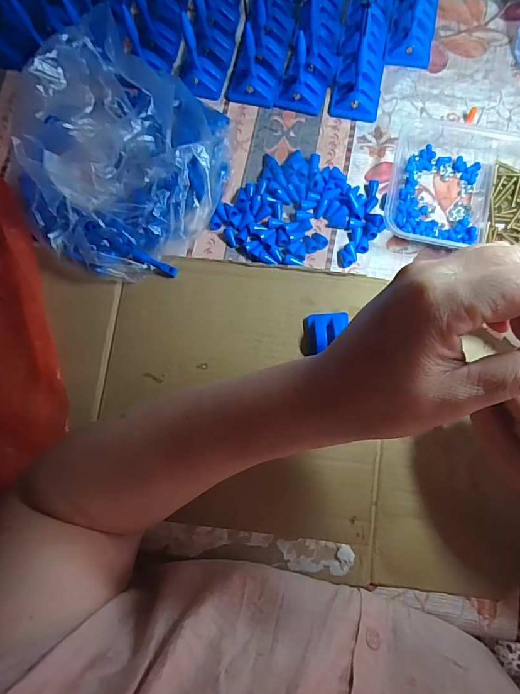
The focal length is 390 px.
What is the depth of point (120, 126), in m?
0.28
